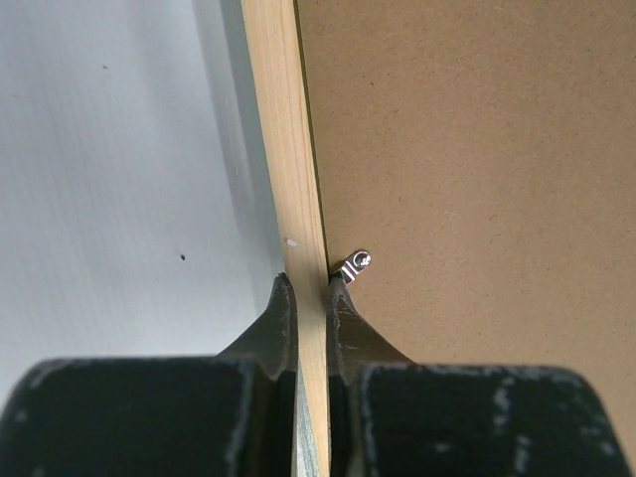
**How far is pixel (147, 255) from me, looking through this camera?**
16.1 cm

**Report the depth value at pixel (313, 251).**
13.3 cm

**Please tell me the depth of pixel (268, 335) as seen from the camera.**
9.1 cm

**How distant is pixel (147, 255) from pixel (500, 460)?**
15.8 cm

